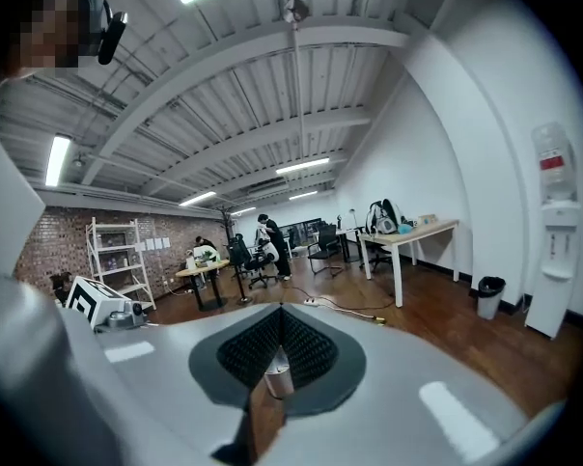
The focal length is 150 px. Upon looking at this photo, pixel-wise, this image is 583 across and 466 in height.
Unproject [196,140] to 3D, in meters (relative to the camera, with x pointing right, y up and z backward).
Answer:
(-1.712, 1.687, -2.070)

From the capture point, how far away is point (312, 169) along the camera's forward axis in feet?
15.859

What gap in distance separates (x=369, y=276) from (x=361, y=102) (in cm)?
309.9

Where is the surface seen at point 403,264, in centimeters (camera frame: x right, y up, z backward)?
(206.7, -59.0, -230.4)

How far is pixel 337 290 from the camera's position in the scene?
2.142m

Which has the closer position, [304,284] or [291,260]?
[304,284]

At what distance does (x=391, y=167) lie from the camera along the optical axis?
2.227 meters

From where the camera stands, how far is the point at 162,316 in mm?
1919

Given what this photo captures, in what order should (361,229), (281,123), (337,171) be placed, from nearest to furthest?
(281,123) → (361,229) → (337,171)

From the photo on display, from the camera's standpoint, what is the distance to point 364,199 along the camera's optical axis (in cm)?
368.8

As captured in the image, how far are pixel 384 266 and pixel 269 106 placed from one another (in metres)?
3.456

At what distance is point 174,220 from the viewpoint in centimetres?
397.7

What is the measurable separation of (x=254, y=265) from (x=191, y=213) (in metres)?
3.515

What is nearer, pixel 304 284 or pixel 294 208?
pixel 304 284

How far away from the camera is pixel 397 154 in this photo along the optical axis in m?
1.953

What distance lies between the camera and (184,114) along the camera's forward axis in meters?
1.429

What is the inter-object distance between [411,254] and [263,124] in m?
3.556

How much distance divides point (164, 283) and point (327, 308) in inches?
166.95

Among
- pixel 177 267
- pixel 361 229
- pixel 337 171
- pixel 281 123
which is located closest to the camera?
pixel 281 123

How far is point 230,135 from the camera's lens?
2279mm

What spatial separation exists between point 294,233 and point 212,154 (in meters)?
3.980

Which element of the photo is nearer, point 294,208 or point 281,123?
point 281,123

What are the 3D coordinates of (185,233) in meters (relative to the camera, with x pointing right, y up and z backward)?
(-3.694, -0.049, -4.410)
